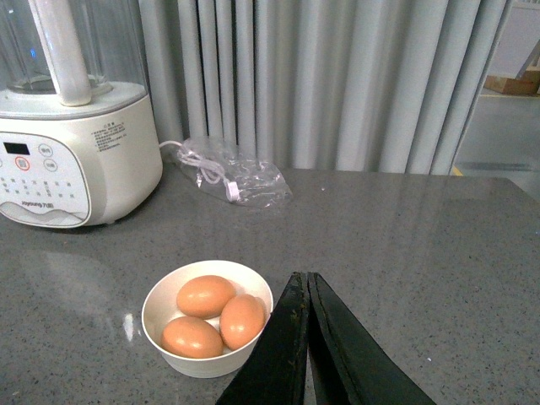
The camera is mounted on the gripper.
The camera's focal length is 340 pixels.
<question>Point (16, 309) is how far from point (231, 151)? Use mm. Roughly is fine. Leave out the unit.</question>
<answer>401</answer>
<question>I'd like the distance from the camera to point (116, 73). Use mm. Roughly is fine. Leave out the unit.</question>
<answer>545</answer>
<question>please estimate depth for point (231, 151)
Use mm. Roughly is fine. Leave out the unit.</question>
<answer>633</answer>
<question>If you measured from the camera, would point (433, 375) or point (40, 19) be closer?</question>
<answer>point (433, 375)</answer>
